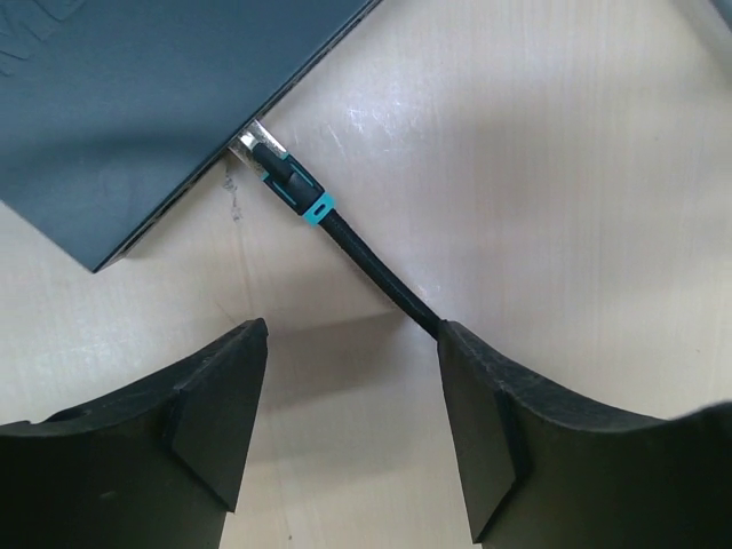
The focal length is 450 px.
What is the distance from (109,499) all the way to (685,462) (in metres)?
0.071

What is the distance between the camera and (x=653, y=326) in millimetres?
195

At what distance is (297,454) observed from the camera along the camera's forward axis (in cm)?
17.2

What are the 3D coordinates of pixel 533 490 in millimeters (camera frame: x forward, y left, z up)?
(68, -25, -32)

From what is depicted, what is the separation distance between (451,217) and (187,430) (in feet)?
0.373

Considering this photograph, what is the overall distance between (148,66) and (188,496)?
0.338 ft

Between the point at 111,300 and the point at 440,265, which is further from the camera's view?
the point at 440,265

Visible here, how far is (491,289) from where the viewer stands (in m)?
0.174

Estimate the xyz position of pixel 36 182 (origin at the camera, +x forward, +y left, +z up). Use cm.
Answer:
(11.4, 8.6, 2.6)

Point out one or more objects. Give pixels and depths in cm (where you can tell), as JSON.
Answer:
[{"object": "teal band", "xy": [319, 208]}, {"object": "dark grey switch", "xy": [137, 103], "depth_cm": 11.5}]

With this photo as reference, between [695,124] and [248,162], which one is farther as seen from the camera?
[695,124]

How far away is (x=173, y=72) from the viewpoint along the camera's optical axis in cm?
11.5

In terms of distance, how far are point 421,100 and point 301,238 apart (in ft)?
0.205

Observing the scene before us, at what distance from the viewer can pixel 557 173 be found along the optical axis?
0.553ft

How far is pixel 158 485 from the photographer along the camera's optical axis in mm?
76

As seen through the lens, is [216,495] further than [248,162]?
No

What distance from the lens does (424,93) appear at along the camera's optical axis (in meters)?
0.152

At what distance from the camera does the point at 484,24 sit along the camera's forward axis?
15.1 centimetres
